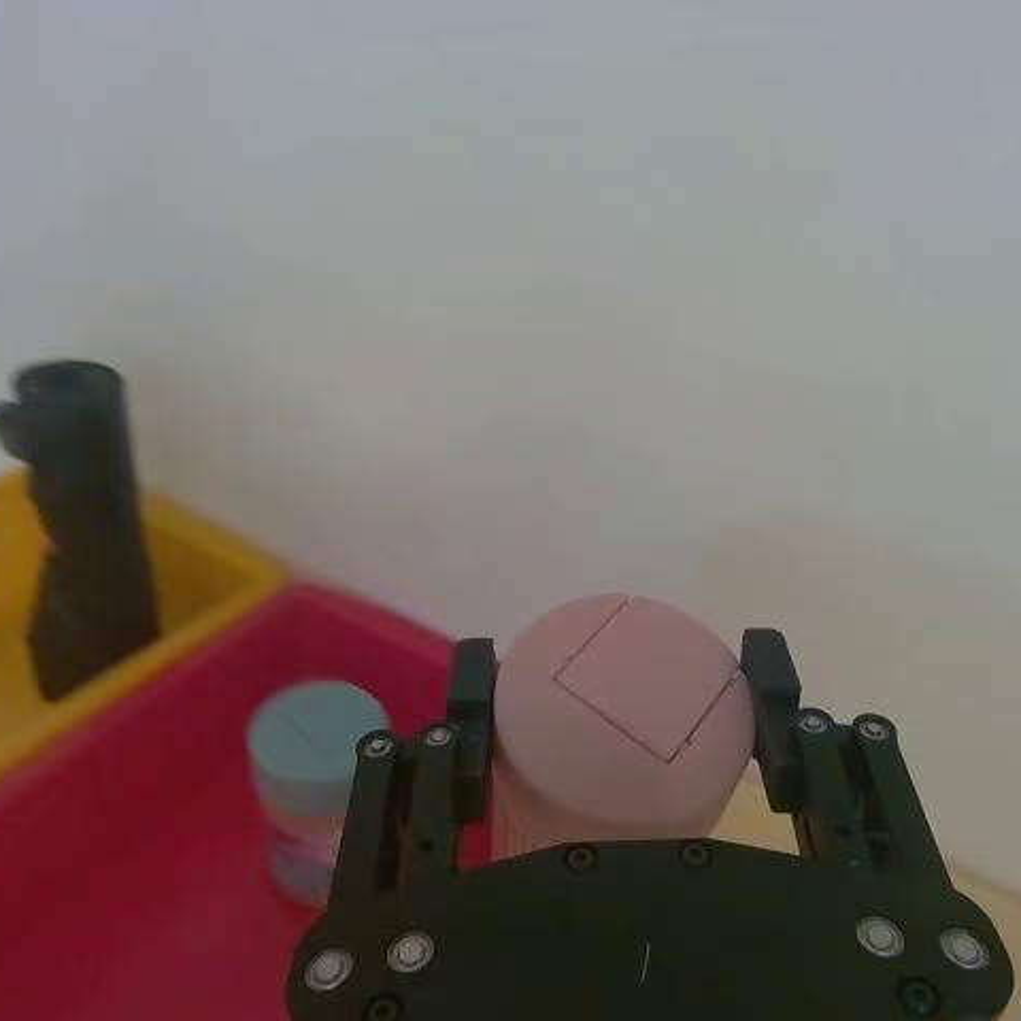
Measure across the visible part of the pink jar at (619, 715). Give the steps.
Real span: about 4.9 cm
Edge pixels: (496, 715), (751, 715)
Span in the image = 751 - 496 = 255 px
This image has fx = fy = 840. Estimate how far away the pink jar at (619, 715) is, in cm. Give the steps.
Depth = focal length * real span / span in the image = 840 * 4.9 / 255 = 16.1 cm
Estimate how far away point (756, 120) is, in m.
0.23
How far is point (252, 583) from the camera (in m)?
0.40
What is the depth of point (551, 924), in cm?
10.7
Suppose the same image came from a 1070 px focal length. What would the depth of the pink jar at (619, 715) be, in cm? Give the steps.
Depth = focal length * real span / span in the image = 1070 * 4.9 / 255 = 20.6 cm
